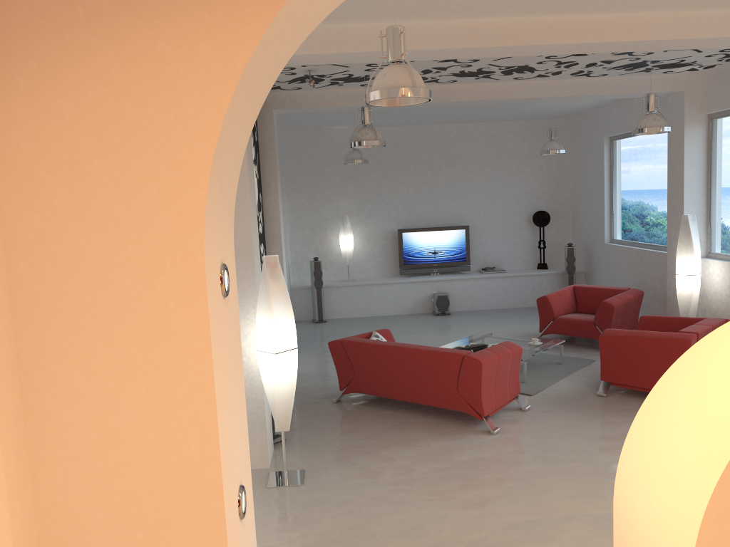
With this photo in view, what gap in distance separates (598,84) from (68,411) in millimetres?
7636

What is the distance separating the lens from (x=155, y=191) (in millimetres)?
1609

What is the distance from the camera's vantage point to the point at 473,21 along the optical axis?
491cm

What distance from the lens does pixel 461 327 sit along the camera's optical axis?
1037 centimetres

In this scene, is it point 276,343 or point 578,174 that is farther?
point 578,174

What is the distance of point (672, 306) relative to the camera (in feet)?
27.7

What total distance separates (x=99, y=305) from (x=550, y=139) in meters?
8.98

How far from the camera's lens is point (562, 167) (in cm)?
1222

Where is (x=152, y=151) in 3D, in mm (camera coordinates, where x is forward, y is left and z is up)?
(1596, 536, 309)

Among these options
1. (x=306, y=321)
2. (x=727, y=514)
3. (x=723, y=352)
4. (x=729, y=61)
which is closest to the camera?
(x=727, y=514)

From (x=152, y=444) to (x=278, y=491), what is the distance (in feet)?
11.0

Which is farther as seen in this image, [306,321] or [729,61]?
[306,321]

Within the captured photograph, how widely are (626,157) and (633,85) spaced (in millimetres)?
2562

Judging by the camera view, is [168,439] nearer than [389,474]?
Yes

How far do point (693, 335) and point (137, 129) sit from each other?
583 cm

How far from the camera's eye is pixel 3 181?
5.20ft

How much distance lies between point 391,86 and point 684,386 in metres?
2.12

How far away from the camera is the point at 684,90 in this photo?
786 cm

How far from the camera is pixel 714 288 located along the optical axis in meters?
7.81

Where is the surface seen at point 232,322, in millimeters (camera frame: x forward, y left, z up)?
(2003, 421, -155)

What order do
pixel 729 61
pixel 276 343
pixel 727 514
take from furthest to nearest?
pixel 729 61, pixel 276 343, pixel 727 514

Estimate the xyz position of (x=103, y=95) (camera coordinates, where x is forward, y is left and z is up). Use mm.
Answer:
(1575, 651, 443)

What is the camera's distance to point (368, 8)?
4.44 metres
